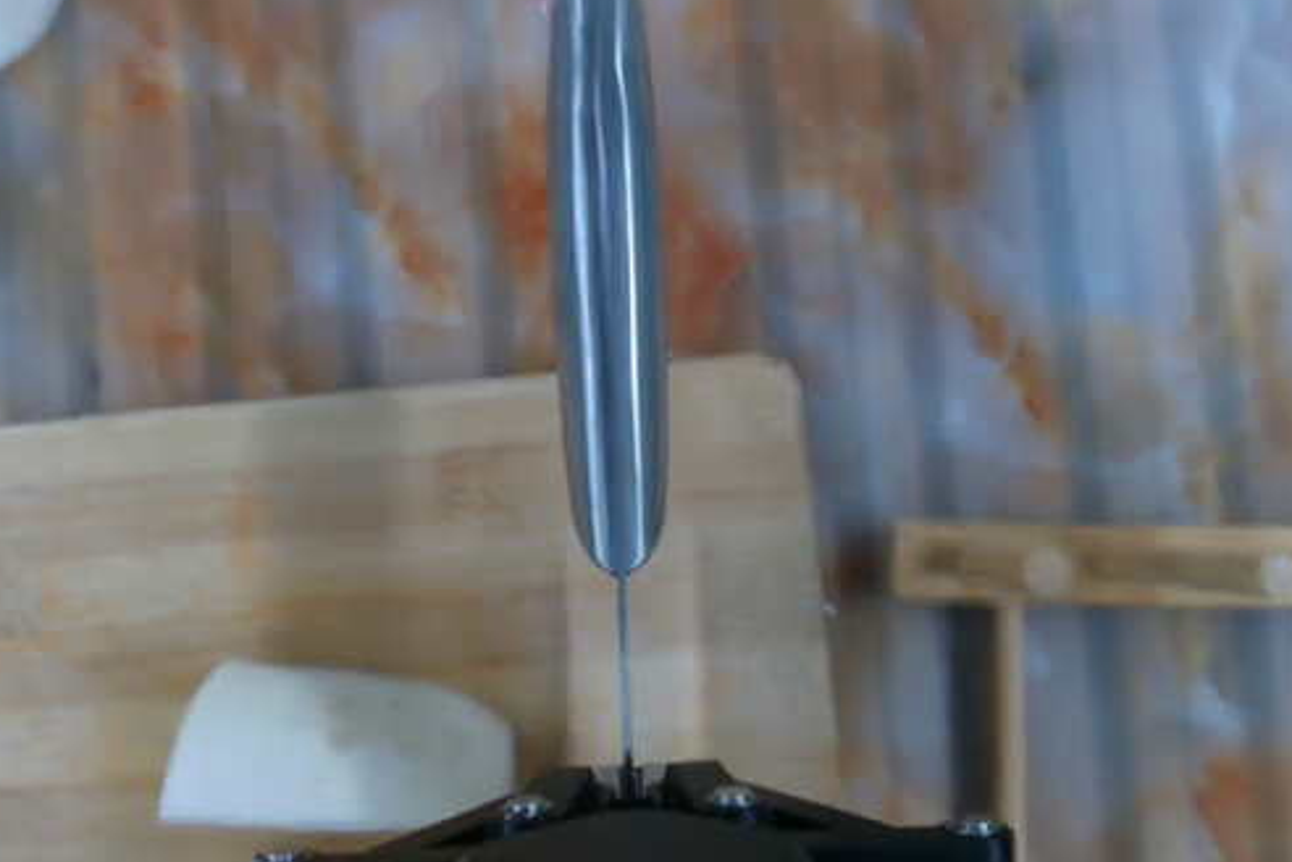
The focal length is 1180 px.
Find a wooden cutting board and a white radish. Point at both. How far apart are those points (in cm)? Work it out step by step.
Wooden cutting board: at (43, 566), depth ≈ 32.3 cm
White radish: at (319, 750), depth ≈ 28.7 cm
Gap across the image ≈ 9.4 cm
Depth gap = 32.3 − 28.7 = 3.6 cm
Distance = √(gap across the image² + depth gap²) = √(9.4² + 3.6²) = 10.1 cm
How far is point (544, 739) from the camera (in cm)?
31.5
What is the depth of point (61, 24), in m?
0.35
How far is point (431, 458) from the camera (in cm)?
32.2
